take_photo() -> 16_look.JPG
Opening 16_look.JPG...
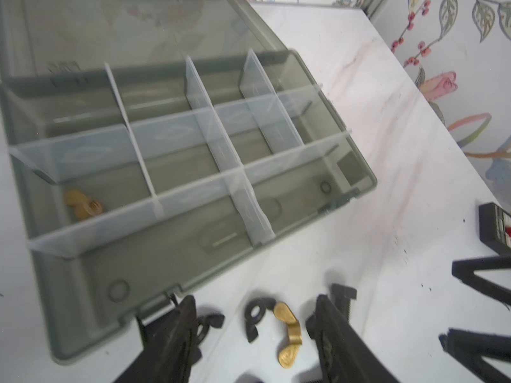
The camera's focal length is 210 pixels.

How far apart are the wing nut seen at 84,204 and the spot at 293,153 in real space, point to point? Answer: Roughly 7.4 inches.
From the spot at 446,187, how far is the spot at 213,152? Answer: That's roughly 15.1 inches.
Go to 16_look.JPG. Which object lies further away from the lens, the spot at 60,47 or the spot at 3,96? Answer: I'd go with the spot at 60,47.
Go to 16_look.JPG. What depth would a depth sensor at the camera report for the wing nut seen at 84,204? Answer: The depth is 7.0 inches.
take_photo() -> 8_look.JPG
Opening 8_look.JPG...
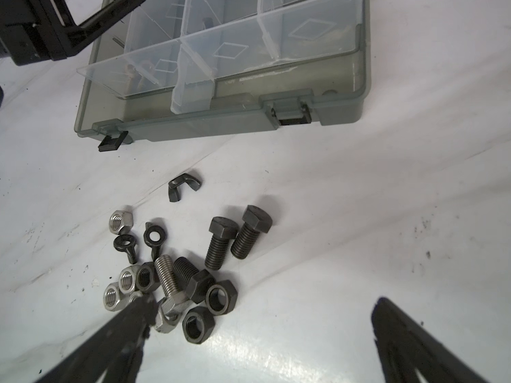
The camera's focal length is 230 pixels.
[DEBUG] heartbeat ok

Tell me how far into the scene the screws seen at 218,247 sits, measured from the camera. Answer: Looks like 7.8 inches.
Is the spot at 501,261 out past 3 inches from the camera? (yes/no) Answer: Yes.
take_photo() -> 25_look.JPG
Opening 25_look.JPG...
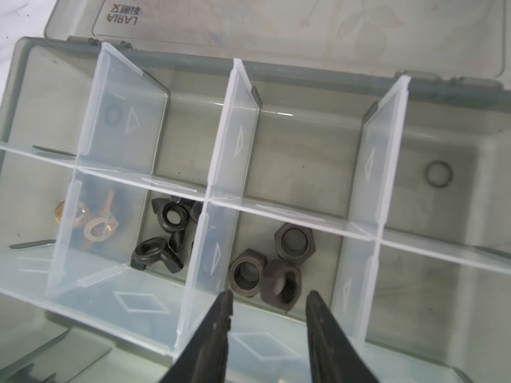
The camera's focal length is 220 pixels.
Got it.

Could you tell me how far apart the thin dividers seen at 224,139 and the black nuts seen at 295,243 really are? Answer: They're about 3.0 inches apart.
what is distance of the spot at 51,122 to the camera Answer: Looks like 6.4 inches.
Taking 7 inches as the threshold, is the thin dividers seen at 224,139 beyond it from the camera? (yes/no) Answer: No.
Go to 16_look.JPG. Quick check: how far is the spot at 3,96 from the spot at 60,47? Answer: 4.0 inches
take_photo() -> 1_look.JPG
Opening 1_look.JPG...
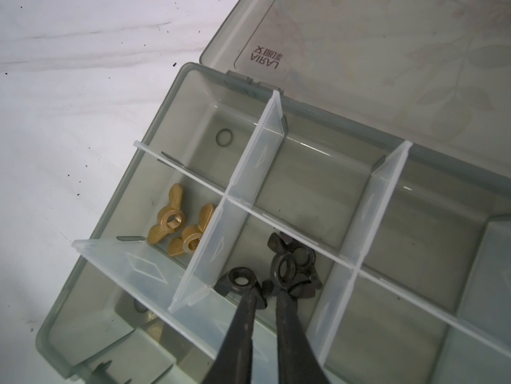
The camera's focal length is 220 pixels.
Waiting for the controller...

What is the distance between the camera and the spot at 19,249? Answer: The depth is 8.7 inches.
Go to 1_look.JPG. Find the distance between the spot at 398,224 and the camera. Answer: Depth: 5.6 inches.
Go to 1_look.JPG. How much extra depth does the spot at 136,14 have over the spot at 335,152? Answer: Around 3.2 inches, I think.
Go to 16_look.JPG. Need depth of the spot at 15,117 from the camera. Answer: It's 6.5 inches away.
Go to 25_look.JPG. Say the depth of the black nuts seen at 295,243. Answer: It's 5.3 inches away.
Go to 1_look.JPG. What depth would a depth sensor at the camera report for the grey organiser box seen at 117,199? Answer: Looks like 5.8 inches.
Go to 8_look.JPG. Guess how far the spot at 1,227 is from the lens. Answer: Roughly 15.1 inches.
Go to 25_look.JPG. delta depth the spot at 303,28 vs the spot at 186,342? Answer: Close to 1.7 inches.
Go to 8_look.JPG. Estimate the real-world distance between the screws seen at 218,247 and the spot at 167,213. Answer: ~3.2 inches
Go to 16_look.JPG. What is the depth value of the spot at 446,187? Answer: Close to 13.8 inches.
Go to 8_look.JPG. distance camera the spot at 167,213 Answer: It's 9.7 inches away.
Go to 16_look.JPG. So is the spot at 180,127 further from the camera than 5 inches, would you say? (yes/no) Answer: Yes.
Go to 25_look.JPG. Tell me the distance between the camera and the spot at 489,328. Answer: Around 4.1 inches.
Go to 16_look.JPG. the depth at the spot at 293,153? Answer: It's roughly 8.5 inches from the lens.
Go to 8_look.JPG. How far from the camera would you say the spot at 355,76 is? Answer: The depth is 7.2 inches.
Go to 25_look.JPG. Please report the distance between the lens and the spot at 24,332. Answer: The depth is 6.8 inches.
